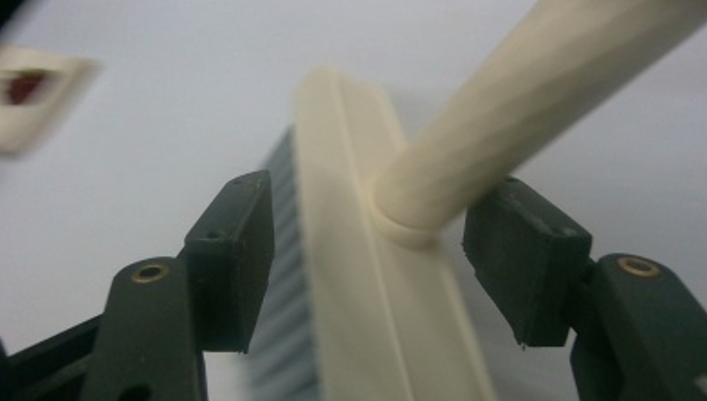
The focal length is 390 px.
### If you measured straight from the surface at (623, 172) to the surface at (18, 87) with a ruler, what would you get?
Best guess: 48.7cm.

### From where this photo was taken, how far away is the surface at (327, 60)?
It's roughly 21.8cm from the lens.

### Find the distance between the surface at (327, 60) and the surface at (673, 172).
It comes to 16.3cm.

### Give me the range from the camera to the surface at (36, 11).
Roughly 45.6cm from the viewpoint.

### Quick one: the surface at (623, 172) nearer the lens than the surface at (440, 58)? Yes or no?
Yes.

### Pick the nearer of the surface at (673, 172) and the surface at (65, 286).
I'd say the surface at (673, 172).

